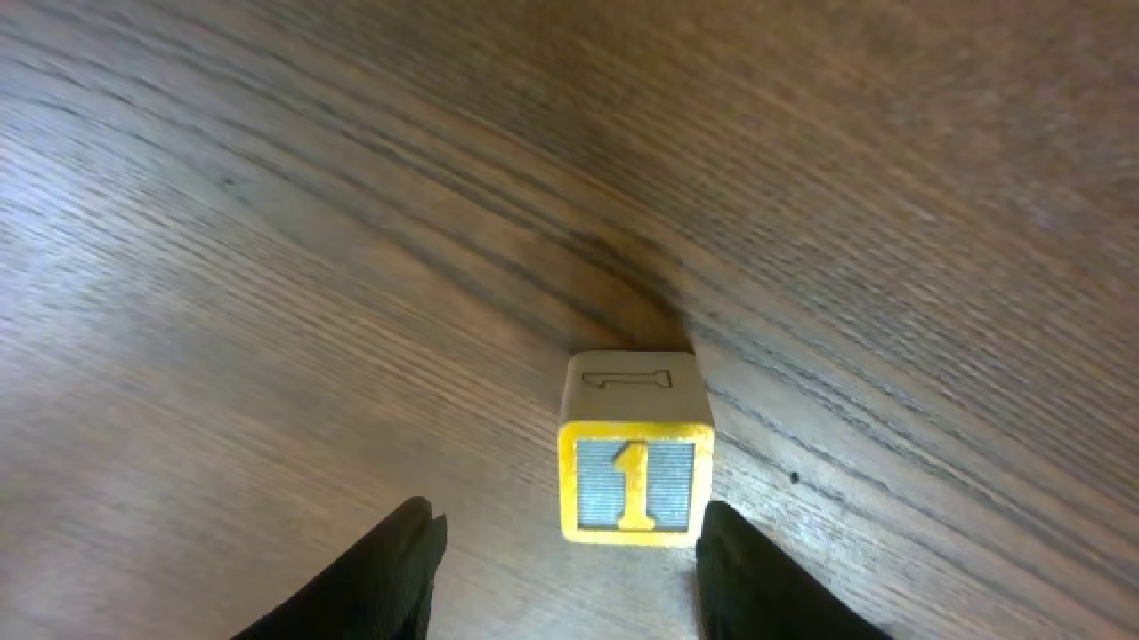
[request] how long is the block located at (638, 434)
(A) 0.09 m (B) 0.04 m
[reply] (B)
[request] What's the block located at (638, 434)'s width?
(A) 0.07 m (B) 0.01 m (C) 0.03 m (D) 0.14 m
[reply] (C)
